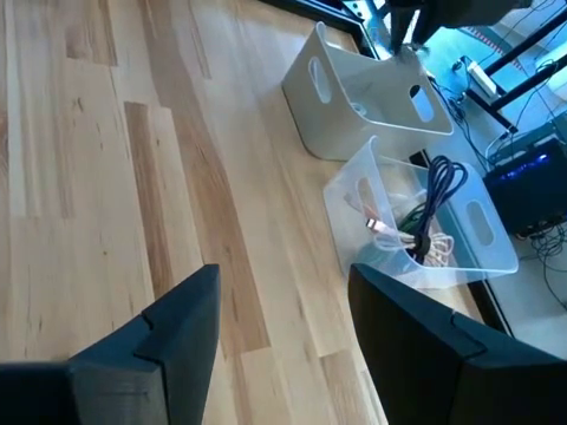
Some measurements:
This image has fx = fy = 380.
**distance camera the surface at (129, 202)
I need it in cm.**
29.1

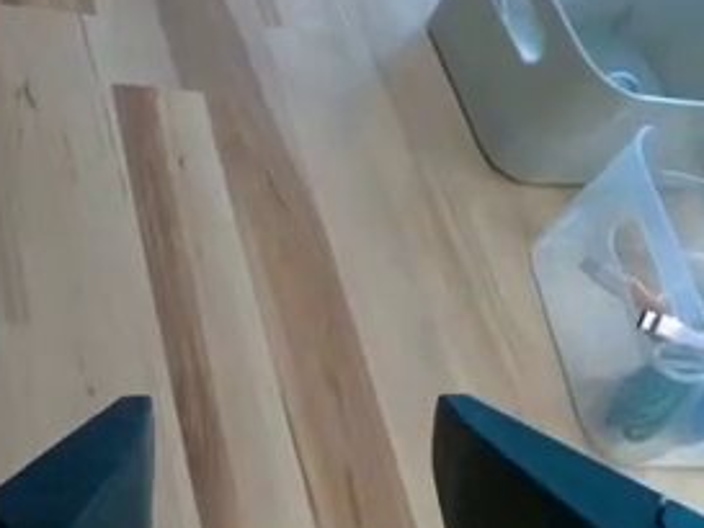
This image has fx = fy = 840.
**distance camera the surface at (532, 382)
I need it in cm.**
39.6

